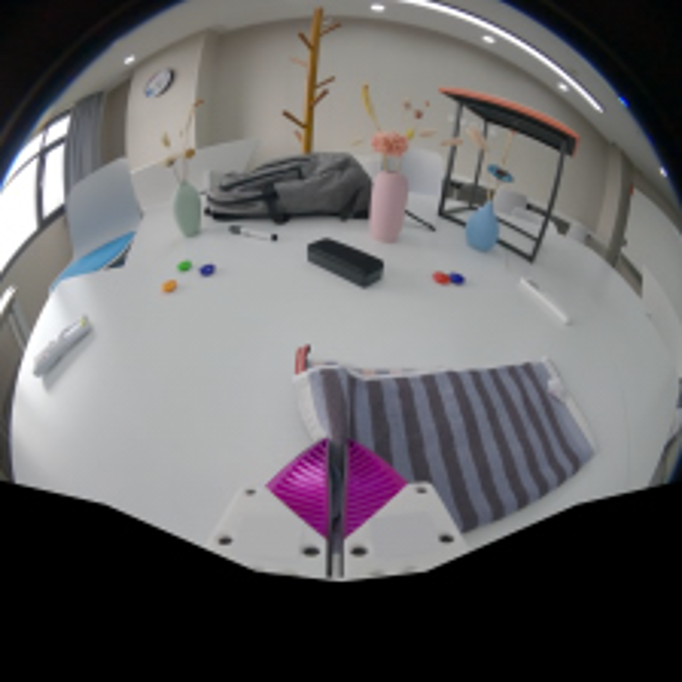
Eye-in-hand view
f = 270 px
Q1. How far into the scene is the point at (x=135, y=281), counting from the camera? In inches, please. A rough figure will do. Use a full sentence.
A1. The range from the camera to the point at (x=135, y=281) is 16 inches.

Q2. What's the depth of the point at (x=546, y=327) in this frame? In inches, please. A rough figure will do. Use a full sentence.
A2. From the lens, the point at (x=546, y=327) is about 15 inches away.

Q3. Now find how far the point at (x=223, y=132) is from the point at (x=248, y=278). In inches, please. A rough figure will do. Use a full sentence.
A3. Between the point at (x=248, y=278) and the point at (x=223, y=132), the distance is 106 inches.

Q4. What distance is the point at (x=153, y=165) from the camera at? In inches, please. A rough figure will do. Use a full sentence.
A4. From the lens, the point at (x=153, y=165) is about 40 inches away.

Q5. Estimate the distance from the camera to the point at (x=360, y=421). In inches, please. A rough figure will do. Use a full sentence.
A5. The camera sees the point at (x=360, y=421) at a depth of 9 inches.

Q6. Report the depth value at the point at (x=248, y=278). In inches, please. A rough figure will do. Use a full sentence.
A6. In camera coordinates, the point at (x=248, y=278) has a depth of 16 inches.

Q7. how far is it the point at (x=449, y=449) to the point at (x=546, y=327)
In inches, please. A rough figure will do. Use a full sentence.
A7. As the crow flies, the point at (x=449, y=449) to the point at (x=546, y=327) is 13 inches.

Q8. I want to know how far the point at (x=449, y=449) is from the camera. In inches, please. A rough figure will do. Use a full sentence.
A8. Looking through the camera, the point at (x=449, y=449) is about 8 inches away.

